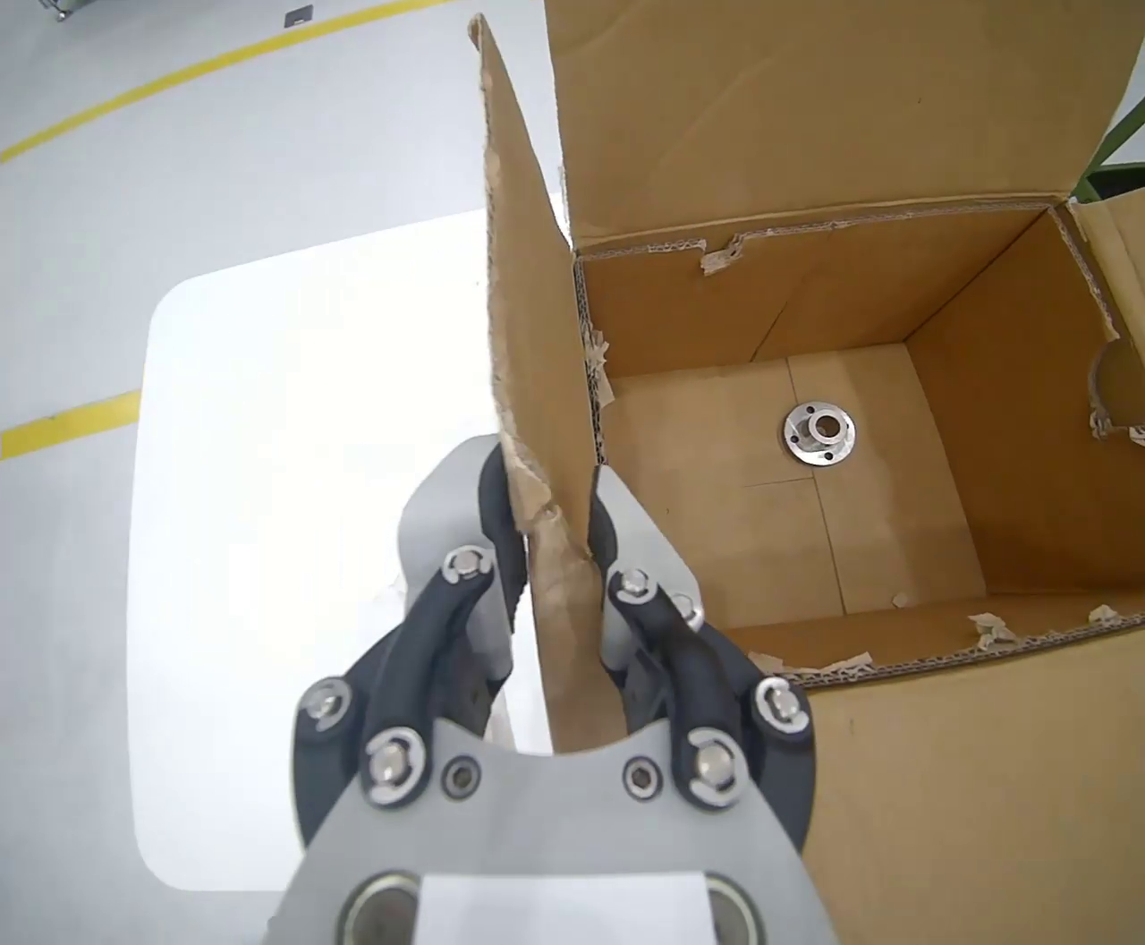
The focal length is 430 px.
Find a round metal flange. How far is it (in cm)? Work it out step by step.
Location: (816, 432)
Endpoints: (782, 434), (856, 434)
Apparent span = 856 − 782 = 74 px
True span ≈ 5.8 cm
Depth = focal length × true span ÷ apparent span = 430 × 5.8 ÷ 74 = 33.7 cm
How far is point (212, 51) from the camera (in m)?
1.475
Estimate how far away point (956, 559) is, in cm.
30.9
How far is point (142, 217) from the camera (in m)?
1.274
